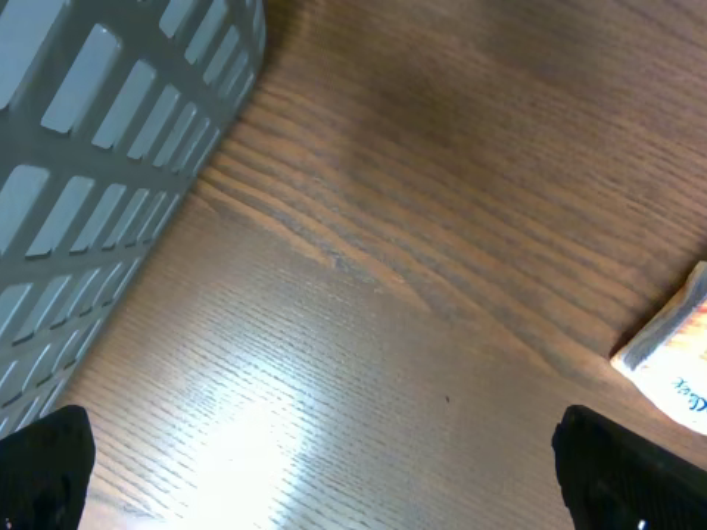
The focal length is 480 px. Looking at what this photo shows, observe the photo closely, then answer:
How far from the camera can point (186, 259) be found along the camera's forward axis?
27.5 cm

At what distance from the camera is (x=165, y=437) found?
0.277m

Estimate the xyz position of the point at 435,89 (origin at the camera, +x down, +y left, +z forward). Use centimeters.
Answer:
(-9.9, -4.5, 27.2)

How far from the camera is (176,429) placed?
0.277 metres

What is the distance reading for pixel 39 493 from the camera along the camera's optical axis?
7.8 centimetres

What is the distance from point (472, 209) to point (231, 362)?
0.535 ft

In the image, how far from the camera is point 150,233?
0.250 metres

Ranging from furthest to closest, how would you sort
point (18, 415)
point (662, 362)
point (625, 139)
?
point (625, 139) → point (662, 362) → point (18, 415)

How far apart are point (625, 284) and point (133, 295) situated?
281 millimetres

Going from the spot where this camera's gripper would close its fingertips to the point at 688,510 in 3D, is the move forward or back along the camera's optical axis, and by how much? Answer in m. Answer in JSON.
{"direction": "back", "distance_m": 0.032}

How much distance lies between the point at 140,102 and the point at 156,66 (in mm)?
13

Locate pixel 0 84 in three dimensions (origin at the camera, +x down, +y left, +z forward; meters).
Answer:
(-0.037, 0.073, 0.093)

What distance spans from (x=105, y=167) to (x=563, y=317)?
24.1cm

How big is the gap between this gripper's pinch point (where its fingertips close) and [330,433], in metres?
0.192

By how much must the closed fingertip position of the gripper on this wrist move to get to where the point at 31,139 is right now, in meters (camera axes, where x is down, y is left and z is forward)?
(-0.065, 0.072, 0.017)

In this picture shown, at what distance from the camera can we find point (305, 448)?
276 millimetres

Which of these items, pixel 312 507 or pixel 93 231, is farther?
pixel 312 507

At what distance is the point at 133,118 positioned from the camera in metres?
0.155

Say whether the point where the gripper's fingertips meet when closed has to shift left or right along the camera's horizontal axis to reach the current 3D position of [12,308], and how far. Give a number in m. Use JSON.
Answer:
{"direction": "left", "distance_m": 0.108}

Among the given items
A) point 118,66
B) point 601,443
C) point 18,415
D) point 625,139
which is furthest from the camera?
point 625,139

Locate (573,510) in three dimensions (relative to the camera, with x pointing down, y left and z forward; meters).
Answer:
(0.044, -0.039, 0.088)

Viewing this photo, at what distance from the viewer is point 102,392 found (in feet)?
0.907

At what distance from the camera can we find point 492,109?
27.2 cm

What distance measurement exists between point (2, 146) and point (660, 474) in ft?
0.459

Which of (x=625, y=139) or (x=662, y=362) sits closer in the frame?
(x=662, y=362)

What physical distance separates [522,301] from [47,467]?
0.245m

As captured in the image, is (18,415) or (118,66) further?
(18,415)
